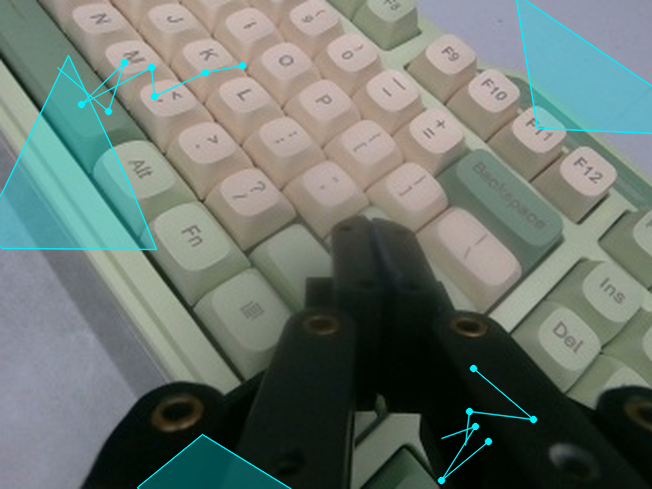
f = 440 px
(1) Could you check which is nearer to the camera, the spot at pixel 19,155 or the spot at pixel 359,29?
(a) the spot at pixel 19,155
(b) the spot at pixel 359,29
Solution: (a) the spot at pixel 19,155
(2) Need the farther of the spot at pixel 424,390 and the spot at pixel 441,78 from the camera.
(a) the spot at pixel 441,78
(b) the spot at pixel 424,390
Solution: (a) the spot at pixel 441,78
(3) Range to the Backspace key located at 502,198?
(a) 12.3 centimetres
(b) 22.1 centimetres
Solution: (a) 12.3 centimetres
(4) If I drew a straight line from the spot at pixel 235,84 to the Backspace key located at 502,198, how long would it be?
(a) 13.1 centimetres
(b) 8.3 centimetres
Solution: (b) 8.3 centimetres
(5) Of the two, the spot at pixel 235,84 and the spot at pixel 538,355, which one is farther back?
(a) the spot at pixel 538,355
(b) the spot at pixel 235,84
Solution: (b) the spot at pixel 235,84
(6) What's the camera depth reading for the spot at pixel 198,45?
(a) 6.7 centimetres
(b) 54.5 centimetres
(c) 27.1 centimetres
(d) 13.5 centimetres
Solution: (d) 13.5 centimetres
